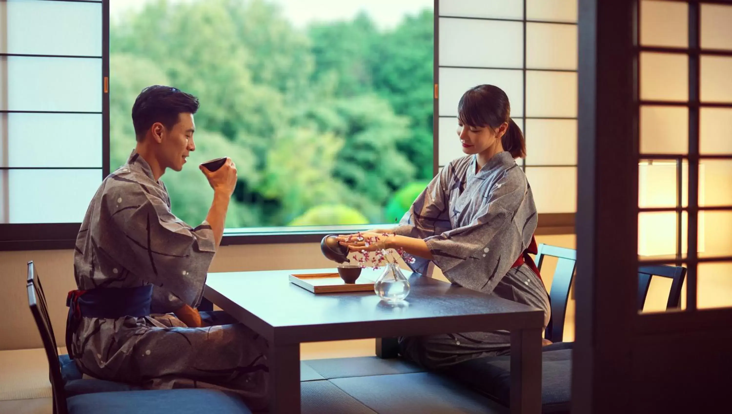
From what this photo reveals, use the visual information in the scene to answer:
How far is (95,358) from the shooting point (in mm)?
2221

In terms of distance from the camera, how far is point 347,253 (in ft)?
8.89

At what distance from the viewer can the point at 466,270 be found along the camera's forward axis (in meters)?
2.69

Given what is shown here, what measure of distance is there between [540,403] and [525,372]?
11 centimetres

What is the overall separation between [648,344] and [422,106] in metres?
12.2

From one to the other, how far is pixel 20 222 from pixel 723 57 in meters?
3.86

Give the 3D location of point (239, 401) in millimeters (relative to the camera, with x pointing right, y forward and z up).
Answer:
(-350, 2055, -536)

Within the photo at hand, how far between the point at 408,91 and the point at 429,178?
5.35 feet

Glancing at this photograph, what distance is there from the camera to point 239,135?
12.4 m

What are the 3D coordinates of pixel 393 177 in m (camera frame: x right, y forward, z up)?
(0.47, 12.96, 0.52)

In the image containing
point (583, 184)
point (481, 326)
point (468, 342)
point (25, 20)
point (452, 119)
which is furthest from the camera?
point (452, 119)

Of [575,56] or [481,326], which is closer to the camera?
[481,326]

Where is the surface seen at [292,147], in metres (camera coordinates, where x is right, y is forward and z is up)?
(-1.23, 12.56, 1.00)

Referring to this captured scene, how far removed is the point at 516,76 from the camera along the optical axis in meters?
5.09

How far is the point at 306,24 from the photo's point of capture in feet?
42.6

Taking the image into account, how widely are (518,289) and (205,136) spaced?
32.9 feet

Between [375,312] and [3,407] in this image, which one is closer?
[375,312]

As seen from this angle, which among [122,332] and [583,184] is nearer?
[583,184]

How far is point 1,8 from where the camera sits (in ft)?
13.4

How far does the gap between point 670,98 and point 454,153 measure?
12.5 feet

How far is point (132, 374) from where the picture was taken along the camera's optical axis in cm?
220

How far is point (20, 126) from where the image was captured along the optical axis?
413 centimetres

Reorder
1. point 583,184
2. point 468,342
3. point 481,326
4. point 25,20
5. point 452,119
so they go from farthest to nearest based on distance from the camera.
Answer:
point 452,119, point 25,20, point 468,342, point 481,326, point 583,184
